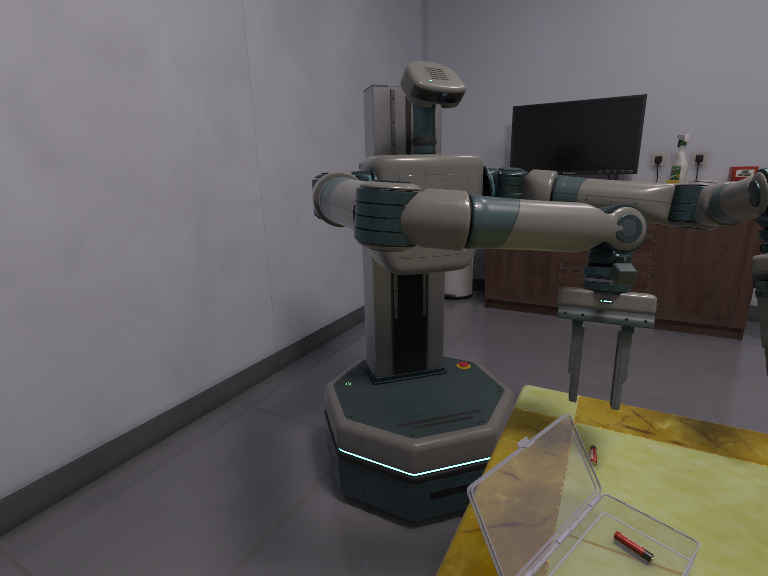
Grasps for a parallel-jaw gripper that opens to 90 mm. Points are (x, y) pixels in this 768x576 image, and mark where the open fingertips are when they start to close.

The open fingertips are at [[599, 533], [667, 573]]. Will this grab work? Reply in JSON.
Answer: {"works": true}

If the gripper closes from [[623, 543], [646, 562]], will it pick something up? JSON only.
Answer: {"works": false, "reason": "too_narrow"}

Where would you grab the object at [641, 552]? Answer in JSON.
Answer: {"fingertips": [[608, 534], [659, 568]]}

